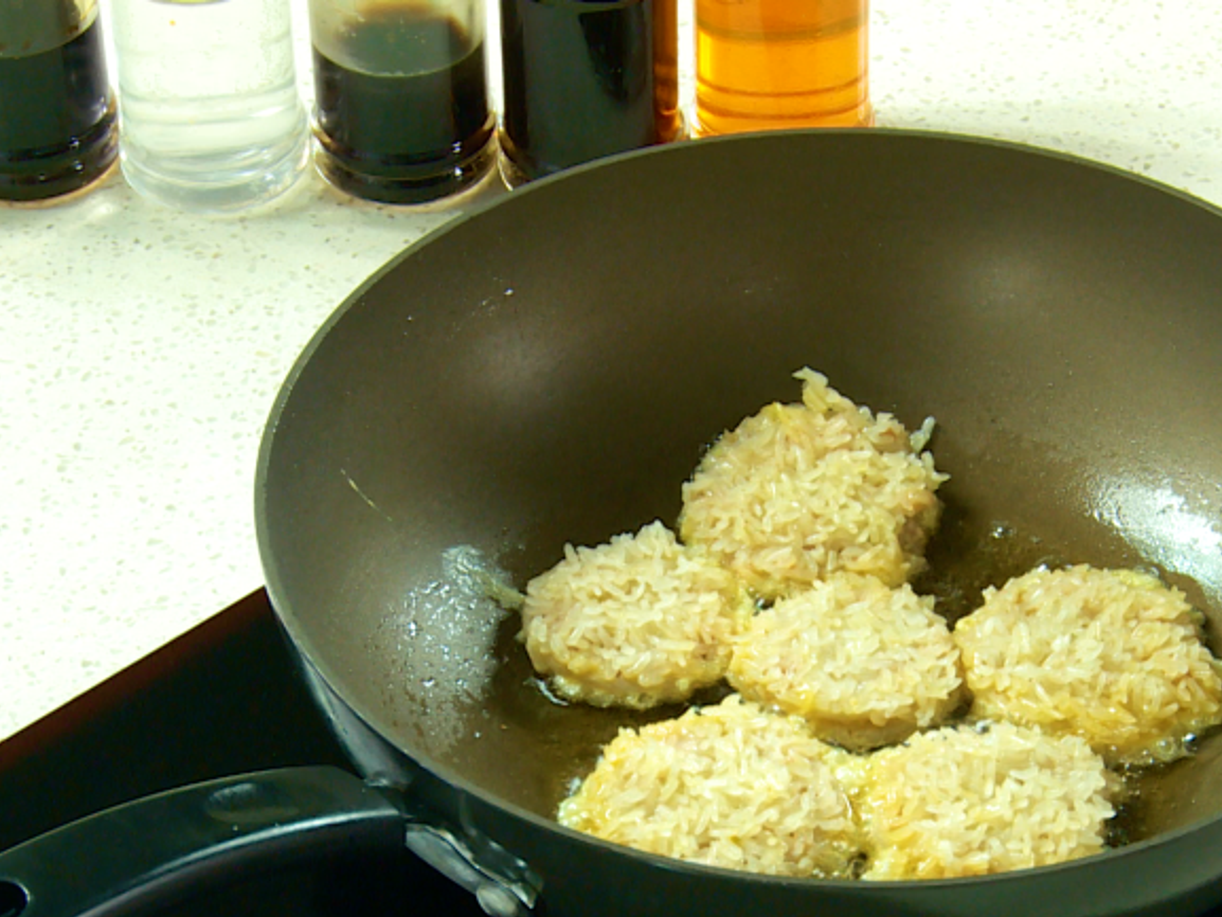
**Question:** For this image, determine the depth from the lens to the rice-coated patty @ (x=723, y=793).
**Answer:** 73.8 centimeters

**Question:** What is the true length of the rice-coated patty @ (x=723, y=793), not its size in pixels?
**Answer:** 6.9 centimeters

